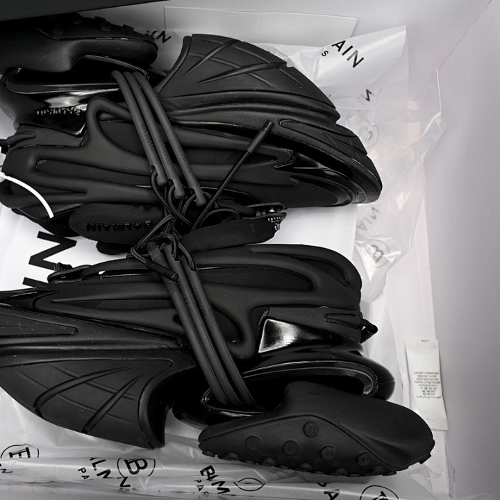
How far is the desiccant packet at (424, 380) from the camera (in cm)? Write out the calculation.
Endpoints: (422, 339), (433, 430)
Physical size ≈ 7.0 cm
Apparent size = √((433 - 422)² + (430 - 339)²) = 92 px
Focal length ≈ 540 px
Distance from the camera = focal length × physical size / apparent size = 540 × 7.0 / 92 = 41.1 cm
